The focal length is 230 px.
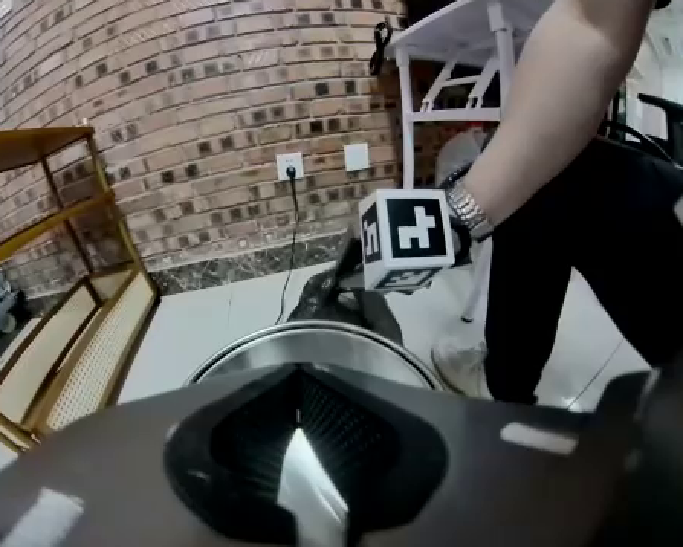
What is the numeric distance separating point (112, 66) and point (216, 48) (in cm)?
35.0

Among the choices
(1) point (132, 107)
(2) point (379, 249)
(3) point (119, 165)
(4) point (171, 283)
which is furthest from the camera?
(4) point (171, 283)

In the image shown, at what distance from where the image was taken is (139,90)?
40.4cm

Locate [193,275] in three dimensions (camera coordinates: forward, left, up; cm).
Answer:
(76.5, 56.1, -1.7)

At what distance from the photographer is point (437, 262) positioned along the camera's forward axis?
19.0 cm

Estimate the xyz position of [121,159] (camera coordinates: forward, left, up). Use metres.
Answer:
(0.482, 0.700, 0.368)

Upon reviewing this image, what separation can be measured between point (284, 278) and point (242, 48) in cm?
80.2

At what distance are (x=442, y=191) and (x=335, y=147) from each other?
64.8 centimetres

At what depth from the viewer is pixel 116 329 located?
1.458 ft

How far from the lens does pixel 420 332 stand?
62.0 cm

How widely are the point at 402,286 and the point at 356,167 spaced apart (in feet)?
2.20

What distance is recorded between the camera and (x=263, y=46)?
483 mm

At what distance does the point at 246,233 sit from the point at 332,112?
0.52 m

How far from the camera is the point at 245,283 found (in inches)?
32.72

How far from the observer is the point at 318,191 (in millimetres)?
785

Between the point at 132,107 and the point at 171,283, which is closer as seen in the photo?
the point at 132,107

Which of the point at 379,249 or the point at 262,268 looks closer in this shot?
the point at 379,249

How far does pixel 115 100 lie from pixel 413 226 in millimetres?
911

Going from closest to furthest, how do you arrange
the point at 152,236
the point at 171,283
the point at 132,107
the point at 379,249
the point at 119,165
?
the point at 379,249, the point at 132,107, the point at 119,165, the point at 152,236, the point at 171,283

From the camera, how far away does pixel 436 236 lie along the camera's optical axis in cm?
19.1

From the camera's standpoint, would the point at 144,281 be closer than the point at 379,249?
No

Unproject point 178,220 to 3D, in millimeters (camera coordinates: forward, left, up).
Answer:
(659, 563, 180)

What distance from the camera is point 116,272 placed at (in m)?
0.60
